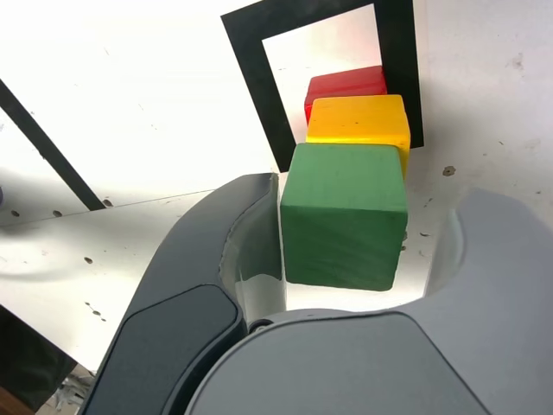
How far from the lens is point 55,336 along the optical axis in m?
0.526

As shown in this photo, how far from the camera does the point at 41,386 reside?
2.379ft

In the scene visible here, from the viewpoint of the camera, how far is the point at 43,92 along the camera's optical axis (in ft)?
0.780

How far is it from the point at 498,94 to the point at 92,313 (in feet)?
1.630

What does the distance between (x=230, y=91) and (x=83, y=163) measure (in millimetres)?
148

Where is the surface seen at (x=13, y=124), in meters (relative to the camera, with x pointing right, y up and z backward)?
(-0.204, 0.065, -0.261)

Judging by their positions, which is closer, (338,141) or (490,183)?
(338,141)

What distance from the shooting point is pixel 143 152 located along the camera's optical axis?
256mm

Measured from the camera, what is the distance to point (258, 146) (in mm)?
235

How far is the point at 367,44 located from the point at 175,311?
0.566ft

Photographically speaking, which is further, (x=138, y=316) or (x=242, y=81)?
(x=242, y=81)

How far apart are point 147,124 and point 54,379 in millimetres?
801

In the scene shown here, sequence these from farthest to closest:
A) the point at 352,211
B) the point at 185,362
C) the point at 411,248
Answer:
the point at 411,248 → the point at 352,211 → the point at 185,362

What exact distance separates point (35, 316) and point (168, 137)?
1.376 ft

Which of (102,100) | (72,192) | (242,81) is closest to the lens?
(242,81)

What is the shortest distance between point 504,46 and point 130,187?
0.272m

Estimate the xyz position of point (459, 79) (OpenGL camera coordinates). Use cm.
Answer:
(10.2, 7.1, -18.4)

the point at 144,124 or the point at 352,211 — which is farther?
the point at 144,124

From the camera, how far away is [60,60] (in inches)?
8.65

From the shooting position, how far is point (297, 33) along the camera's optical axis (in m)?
0.184

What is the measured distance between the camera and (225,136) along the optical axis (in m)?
0.235

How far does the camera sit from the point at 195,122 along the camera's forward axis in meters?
0.232

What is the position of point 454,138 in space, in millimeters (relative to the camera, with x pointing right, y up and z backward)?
(112, 43, -207)
